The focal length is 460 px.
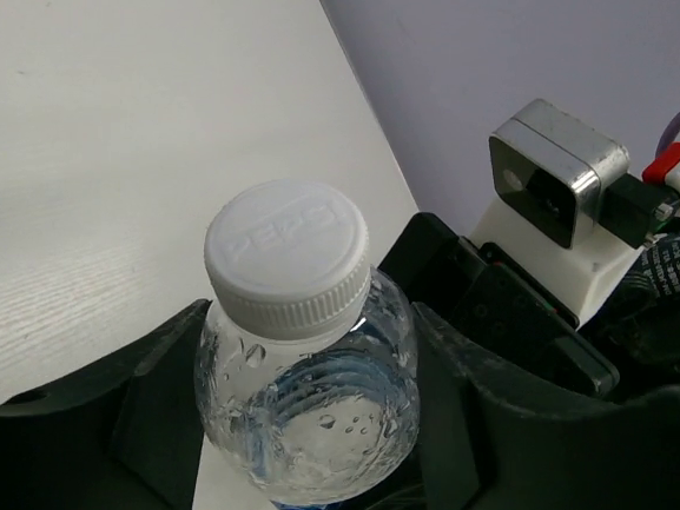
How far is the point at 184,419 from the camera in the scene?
0.368 feet

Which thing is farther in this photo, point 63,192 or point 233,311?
point 63,192

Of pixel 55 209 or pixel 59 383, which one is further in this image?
pixel 55 209

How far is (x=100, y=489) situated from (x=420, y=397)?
0.274 feet

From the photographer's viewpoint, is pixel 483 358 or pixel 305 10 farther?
pixel 305 10

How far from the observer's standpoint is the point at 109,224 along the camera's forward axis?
1.166ft

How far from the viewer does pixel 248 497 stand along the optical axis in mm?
369

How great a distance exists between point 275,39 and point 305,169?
0.613 ft

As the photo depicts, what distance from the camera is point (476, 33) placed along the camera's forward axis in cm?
62.9

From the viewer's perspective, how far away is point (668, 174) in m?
0.16

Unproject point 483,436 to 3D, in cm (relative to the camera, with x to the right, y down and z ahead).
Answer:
(2.4, 3.0, 7.6)

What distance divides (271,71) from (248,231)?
51.2 centimetres

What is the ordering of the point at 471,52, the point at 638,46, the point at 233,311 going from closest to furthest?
the point at 233,311 → the point at 638,46 → the point at 471,52

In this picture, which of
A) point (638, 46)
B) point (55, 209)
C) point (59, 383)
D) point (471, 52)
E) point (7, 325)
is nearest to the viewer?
point (59, 383)

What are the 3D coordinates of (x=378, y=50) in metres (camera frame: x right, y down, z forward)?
(0.060, -0.315, 0.711)

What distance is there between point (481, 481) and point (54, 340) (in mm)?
312

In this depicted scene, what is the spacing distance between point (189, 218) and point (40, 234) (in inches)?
4.81

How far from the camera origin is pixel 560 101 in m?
0.60

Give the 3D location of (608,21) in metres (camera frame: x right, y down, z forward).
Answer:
(0.317, -0.276, 0.549)

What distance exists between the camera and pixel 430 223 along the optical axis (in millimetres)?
197

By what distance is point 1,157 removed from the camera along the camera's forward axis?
31.5 centimetres

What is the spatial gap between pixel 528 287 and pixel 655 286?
6.6 centimetres

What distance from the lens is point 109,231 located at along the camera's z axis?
0.35 metres
